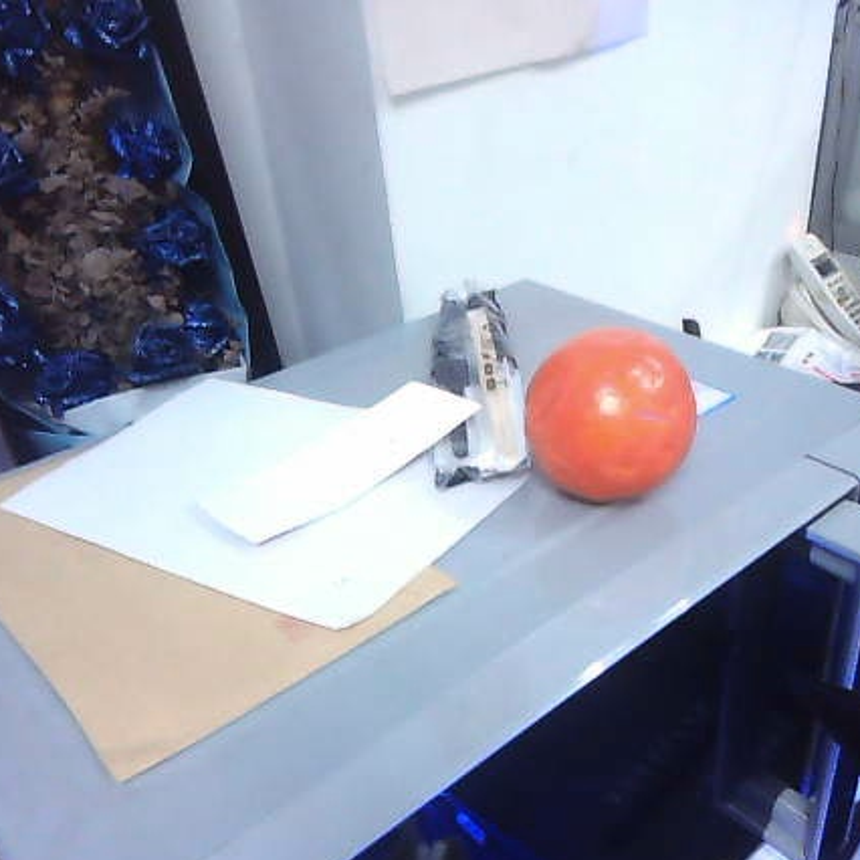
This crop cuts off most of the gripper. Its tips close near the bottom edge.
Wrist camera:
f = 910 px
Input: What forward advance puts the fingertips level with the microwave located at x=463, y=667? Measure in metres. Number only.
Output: 0.200
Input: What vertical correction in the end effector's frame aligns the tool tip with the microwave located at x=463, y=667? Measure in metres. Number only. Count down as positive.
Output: 0.144
